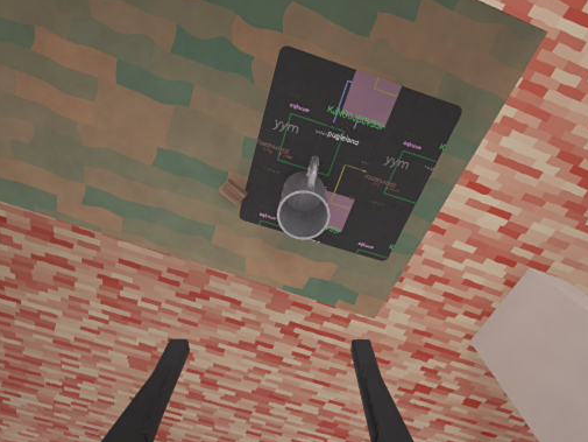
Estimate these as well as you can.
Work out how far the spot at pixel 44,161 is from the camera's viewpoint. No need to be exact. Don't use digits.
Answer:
four hundred seventy millimetres
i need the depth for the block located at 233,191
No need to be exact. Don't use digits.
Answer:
four hundred fifty-nine millimetres
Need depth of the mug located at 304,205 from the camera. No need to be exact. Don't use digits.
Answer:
four hundred seventy-eight millimetres
